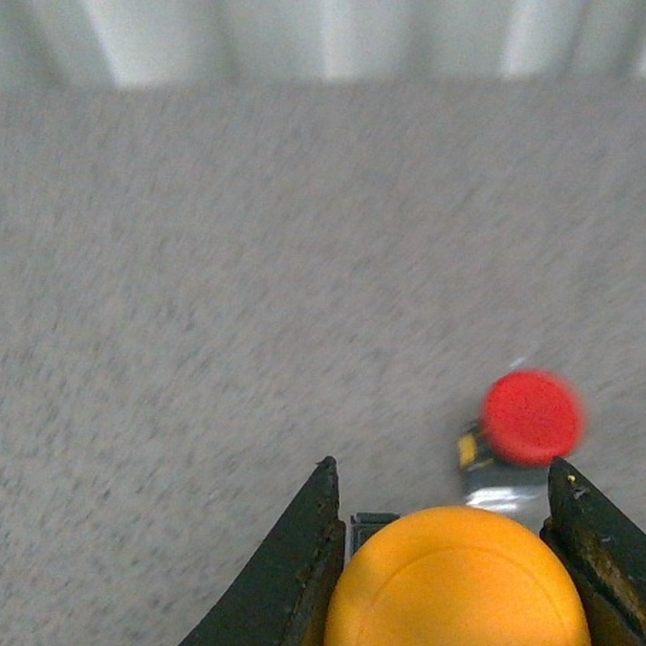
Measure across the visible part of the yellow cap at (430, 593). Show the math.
Actual span ≈ 3.3 cm
Edges: (334, 593), (577, 593)
Apparent span = 577 - 334 = 243 px
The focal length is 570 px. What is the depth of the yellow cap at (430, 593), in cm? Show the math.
Distance = focal length * actual span / apparent span = 570 * 3.3 / 243 = 7.7 cm
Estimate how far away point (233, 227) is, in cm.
35.2
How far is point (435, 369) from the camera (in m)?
0.301
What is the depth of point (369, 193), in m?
0.370
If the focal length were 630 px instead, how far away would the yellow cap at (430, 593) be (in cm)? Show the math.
Distance = focal length * actual span / apparent span = 630 * 3.3 / 243 = 8.6 cm
